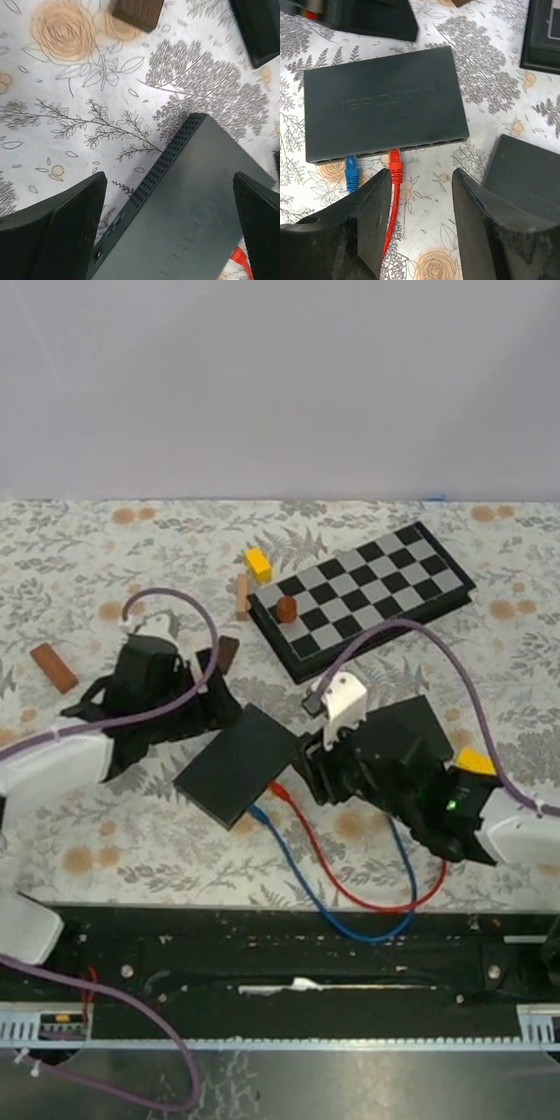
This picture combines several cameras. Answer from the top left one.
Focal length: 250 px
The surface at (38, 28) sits 16.8 cm from the camera.
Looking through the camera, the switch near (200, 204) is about 19.0 cm away.
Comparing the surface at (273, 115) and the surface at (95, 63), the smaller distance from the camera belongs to the surface at (95, 63).
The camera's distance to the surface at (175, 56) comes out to 19.8 cm.
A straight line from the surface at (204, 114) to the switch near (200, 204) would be 6.9 cm long.
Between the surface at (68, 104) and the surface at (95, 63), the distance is 3.4 cm.
